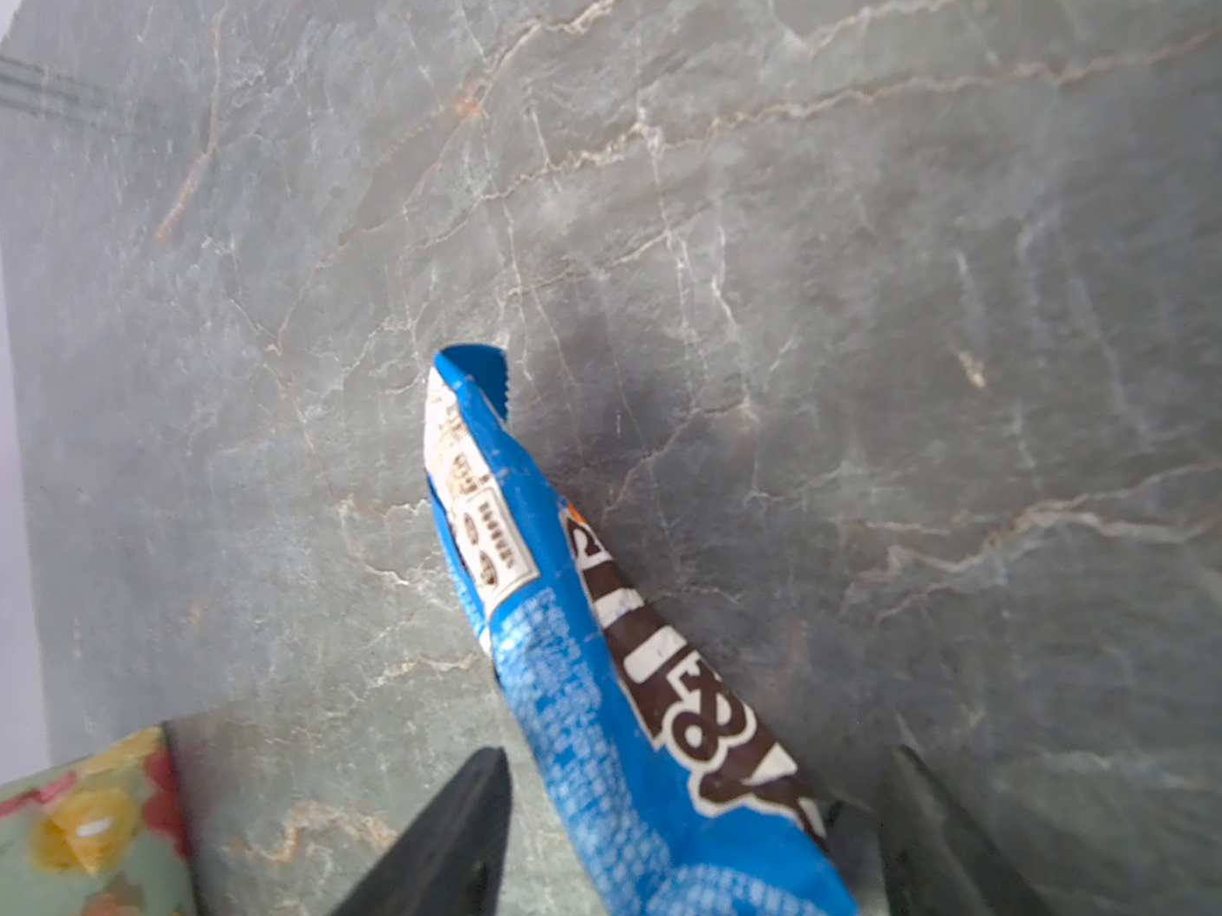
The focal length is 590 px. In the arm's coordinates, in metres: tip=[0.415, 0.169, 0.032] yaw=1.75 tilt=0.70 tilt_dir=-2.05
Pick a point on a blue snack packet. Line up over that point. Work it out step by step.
Blue snack packet: pixel (598, 665)
Spot straight below the gripper: (689, 785)
Gap right in the picture ≈ -0.010 m
Gap up in the picture ≈ 0.020 m
Picture right, in the arm's axes = (cos(yaw), sin(yaw)) = (cos(1.75), sin(1.75)) = (-0.178, 0.984)
Picture up, in the arm's axes = (-sin(yaw), cos(yaw)) = (-0.984, -0.178)
Move = gap right × picture right + gap up × picture up = -0.010 × (-0.178, 0.984) + 0.020 × (-0.984, -0.178) = (-0.018, -0.013) m
Target = tip + move = (0.415, 0.169) + (-0.018, -0.013) = (0.397, 0.156) m
Length of the move = √((-0.018)² + (-0.013)²) = 0.022 m
Already lined up (within 0.02 m)? 0.022 ≥ 0.02, so no
